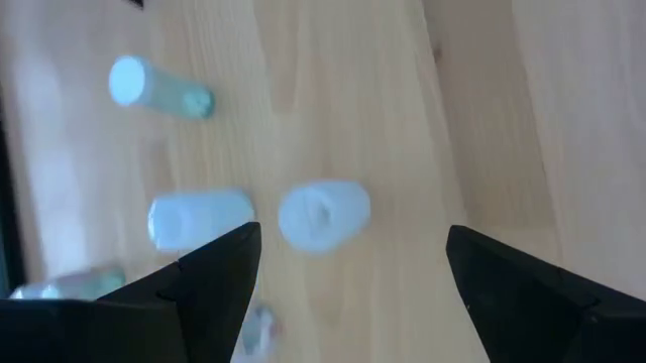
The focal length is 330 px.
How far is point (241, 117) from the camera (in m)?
0.224
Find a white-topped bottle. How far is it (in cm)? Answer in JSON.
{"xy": [144, 86], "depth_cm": 17.3}
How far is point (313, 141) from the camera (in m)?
0.208
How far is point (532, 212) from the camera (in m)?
0.209
